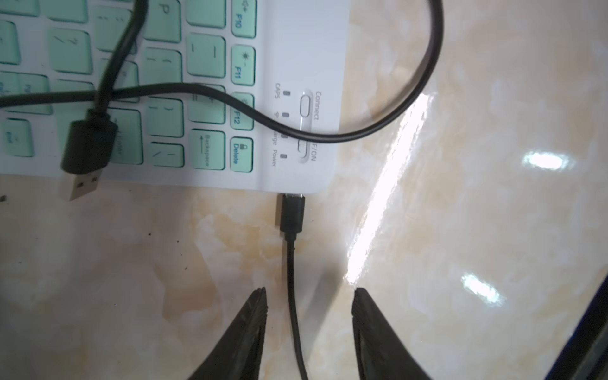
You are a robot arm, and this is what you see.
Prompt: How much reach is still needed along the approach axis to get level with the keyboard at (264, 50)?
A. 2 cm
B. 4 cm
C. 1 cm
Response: B

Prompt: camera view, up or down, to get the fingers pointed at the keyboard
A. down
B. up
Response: B

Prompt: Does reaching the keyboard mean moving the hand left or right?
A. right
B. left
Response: B

